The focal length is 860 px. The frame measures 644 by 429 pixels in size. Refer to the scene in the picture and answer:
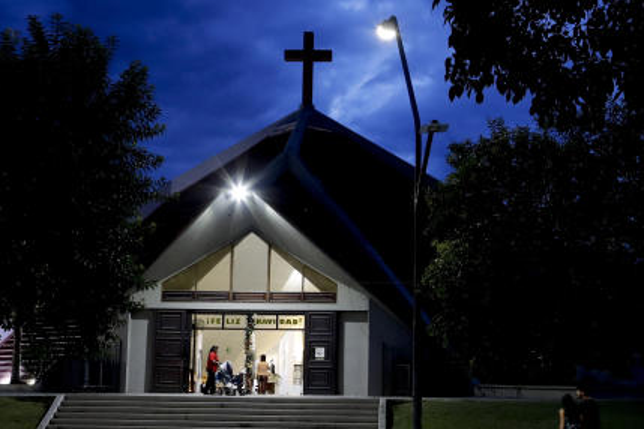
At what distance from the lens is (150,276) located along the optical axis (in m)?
32.8

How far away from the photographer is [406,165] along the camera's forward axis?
5175 cm

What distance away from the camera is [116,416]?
87.9 ft

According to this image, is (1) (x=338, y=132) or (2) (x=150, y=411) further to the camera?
(1) (x=338, y=132)

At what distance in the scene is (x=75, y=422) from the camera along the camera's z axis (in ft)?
85.8

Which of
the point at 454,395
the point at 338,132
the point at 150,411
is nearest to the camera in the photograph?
the point at 150,411

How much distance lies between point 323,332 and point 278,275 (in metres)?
2.83

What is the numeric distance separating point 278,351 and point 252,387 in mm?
3036

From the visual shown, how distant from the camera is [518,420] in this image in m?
24.7

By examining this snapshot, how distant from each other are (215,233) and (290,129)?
57.5 feet

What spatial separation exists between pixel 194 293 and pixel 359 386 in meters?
7.02

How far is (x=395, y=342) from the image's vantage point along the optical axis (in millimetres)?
32159

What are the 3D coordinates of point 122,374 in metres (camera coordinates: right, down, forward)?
(-7.13, 5.77, 31.48)

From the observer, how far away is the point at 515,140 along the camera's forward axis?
10.9 meters

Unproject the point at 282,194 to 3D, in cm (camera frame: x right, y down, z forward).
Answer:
(-173, -90, 3956)

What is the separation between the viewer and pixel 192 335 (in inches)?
1273

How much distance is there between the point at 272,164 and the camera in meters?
42.7

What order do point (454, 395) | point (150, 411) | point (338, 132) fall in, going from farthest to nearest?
point (338, 132)
point (454, 395)
point (150, 411)

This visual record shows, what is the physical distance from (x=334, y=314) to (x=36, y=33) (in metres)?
22.9

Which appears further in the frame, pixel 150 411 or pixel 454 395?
pixel 454 395

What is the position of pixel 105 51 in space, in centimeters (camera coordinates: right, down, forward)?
(-249, -188, 1029)

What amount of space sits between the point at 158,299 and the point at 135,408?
5748 mm
